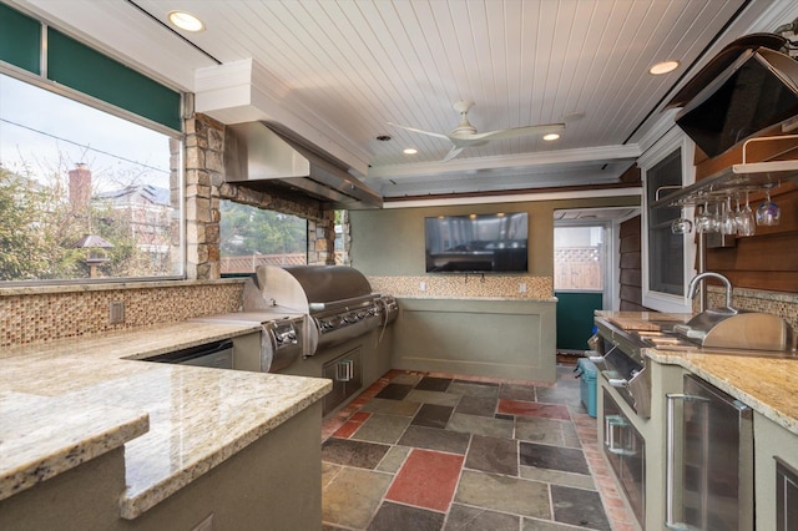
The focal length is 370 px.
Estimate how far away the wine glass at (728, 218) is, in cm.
176.8
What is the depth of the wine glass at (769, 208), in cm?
160.4
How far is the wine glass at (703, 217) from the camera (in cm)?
192.9
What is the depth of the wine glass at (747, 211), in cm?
168.5
